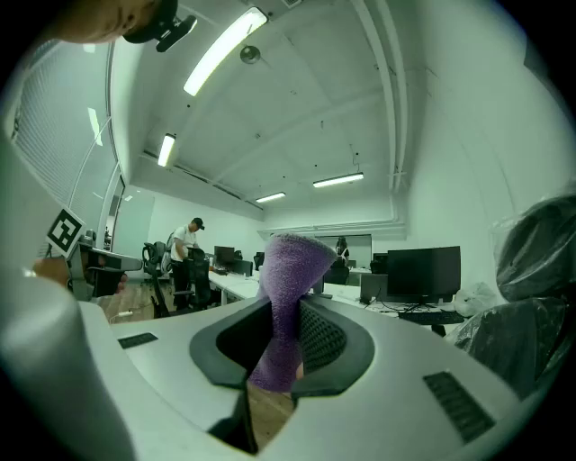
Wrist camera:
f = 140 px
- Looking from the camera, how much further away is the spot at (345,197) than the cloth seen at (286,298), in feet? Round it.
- 13 ft
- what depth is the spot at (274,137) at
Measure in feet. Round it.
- 8 ft
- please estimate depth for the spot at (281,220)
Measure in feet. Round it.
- 18 ft
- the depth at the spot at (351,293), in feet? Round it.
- 4 ft
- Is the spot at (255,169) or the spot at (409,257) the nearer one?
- The spot at (409,257)
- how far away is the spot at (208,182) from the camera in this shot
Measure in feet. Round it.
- 14 ft
